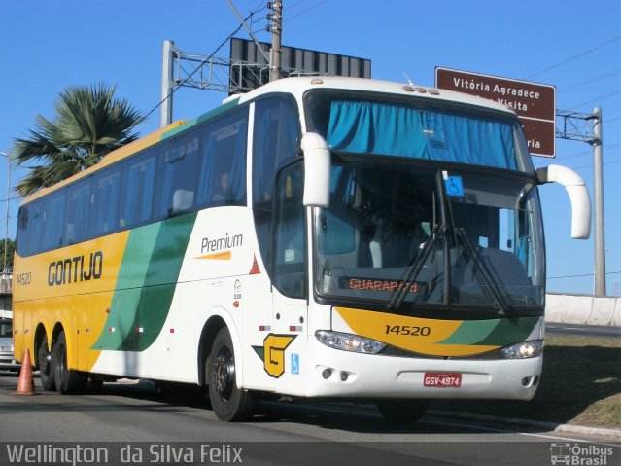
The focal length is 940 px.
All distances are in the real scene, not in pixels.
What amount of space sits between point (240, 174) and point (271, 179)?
0.87 metres

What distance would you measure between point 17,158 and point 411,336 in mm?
19448

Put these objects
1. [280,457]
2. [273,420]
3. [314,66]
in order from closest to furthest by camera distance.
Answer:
[280,457], [273,420], [314,66]

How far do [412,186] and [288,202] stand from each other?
135cm

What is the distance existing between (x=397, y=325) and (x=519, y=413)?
11.9 feet

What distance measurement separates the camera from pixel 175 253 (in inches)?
513

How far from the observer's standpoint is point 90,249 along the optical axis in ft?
54.7

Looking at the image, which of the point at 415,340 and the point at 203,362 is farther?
the point at 203,362

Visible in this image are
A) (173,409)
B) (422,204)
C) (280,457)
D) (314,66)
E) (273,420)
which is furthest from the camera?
(314,66)

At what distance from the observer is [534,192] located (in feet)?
35.0

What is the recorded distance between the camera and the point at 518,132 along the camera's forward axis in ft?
36.3

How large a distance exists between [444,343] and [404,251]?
106 cm

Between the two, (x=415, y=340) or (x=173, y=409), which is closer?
(x=415, y=340)

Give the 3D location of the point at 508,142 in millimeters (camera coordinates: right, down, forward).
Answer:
(2307, -1052, 10892)

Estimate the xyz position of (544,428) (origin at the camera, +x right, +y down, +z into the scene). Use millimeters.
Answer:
(2842, 2371, 11361)

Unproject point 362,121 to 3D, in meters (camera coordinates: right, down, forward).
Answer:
(0.56, -1.22, 10.22)

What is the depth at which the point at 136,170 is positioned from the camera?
49.3 feet

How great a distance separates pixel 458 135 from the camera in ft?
34.8

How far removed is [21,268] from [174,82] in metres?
9.02

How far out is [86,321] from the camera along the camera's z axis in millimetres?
16810

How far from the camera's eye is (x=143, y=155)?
1490 cm

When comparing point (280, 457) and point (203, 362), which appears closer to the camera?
point (280, 457)

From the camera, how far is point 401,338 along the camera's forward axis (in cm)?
957
